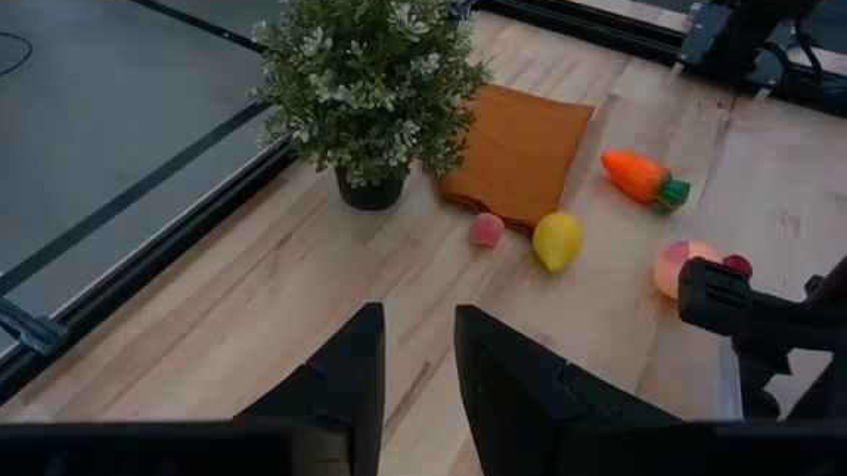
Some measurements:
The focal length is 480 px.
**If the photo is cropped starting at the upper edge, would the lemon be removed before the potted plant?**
no

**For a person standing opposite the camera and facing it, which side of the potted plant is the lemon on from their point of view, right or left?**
left

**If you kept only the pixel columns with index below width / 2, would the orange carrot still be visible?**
no

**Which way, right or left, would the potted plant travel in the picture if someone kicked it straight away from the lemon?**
left

